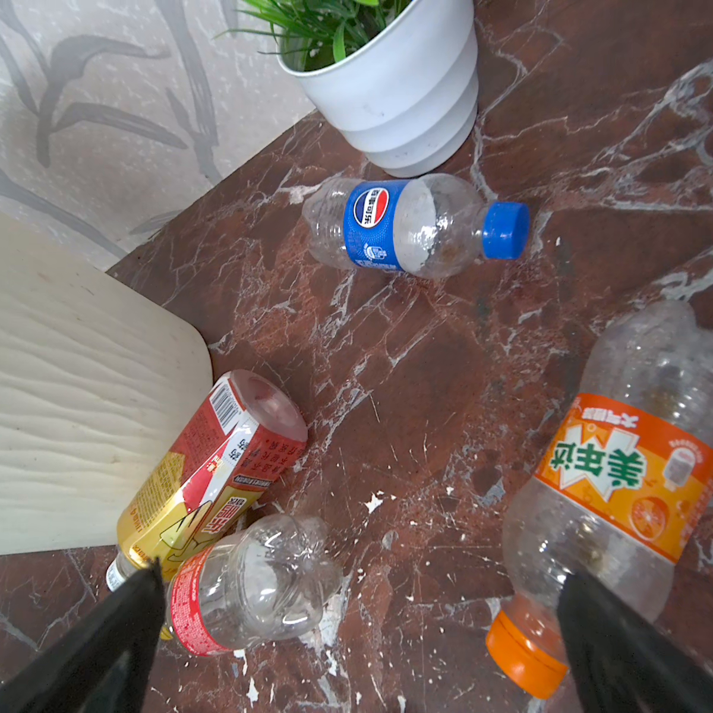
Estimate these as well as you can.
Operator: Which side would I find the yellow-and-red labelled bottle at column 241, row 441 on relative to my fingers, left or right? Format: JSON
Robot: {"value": "left"}
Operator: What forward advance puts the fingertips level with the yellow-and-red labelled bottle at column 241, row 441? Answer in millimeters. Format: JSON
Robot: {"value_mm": 145}
